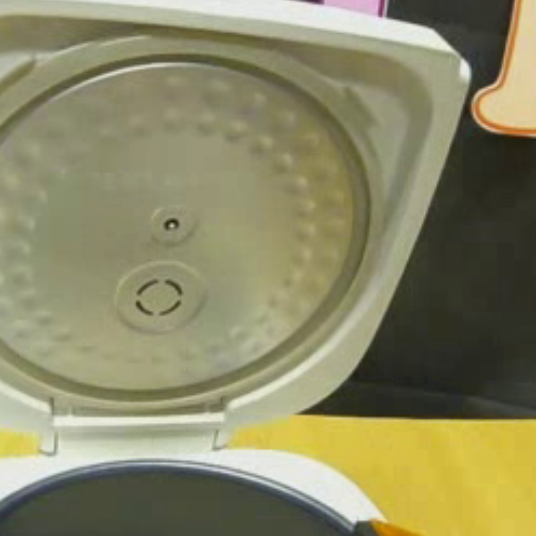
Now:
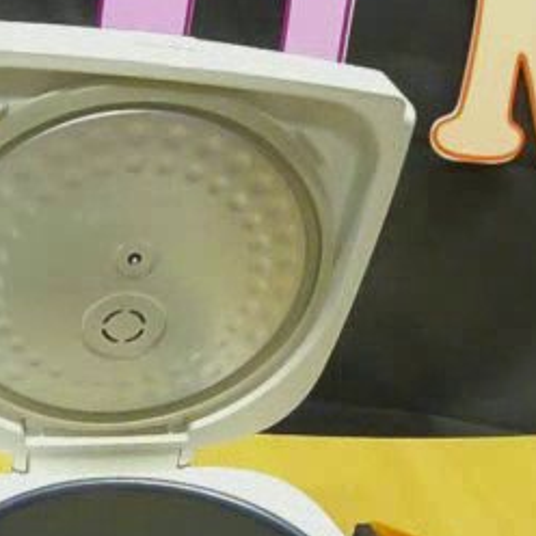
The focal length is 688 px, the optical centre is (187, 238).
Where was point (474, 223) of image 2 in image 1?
[516, 199]
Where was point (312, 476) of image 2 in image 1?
[352, 459]
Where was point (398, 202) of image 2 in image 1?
[449, 168]
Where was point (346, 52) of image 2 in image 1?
[388, 16]
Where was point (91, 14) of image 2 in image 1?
out of view
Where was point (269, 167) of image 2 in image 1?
[315, 126]
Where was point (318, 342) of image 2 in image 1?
[364, 316]
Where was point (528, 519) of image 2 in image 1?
out of view
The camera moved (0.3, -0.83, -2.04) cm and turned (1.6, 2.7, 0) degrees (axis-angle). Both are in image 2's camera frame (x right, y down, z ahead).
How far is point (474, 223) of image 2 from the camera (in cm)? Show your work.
Match in image 1: (516, 199)
Lens distortion: too large to triangulate
Estimated depth ~ 70.7 cm
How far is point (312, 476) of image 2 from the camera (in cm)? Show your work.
Match in image 1: (352, 459)
Lens distortion: too large to triangulate
Estimated depth ~ 59.8 cm
